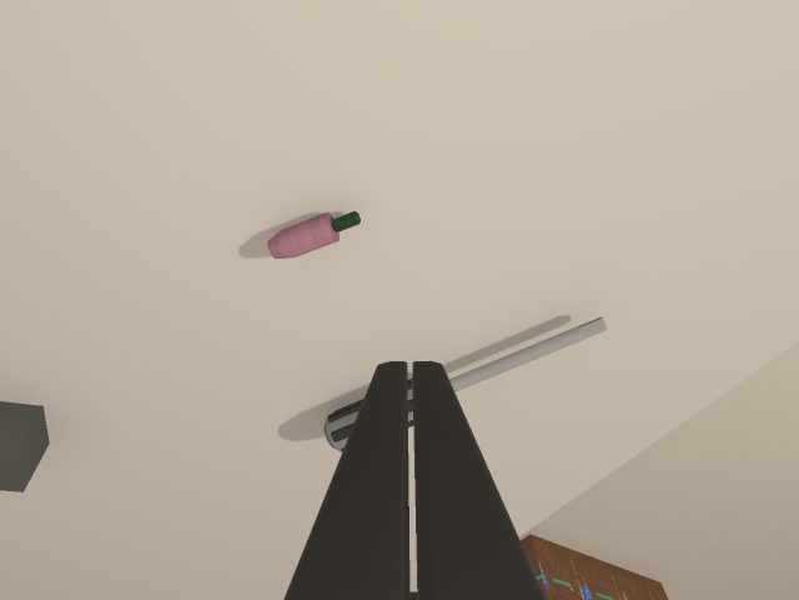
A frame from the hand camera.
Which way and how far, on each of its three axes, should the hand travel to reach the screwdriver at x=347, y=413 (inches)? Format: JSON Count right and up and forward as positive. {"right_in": -1.1, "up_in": -4.8, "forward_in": 4.8}
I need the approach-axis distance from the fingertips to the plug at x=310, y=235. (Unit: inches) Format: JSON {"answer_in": 4.3}
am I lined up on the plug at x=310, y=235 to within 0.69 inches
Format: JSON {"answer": false}
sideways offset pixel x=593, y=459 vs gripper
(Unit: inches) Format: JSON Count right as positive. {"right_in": 4.5}
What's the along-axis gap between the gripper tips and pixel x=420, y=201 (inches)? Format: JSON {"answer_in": 4.9}
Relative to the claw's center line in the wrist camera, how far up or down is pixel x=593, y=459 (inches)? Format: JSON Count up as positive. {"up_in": -7.2}
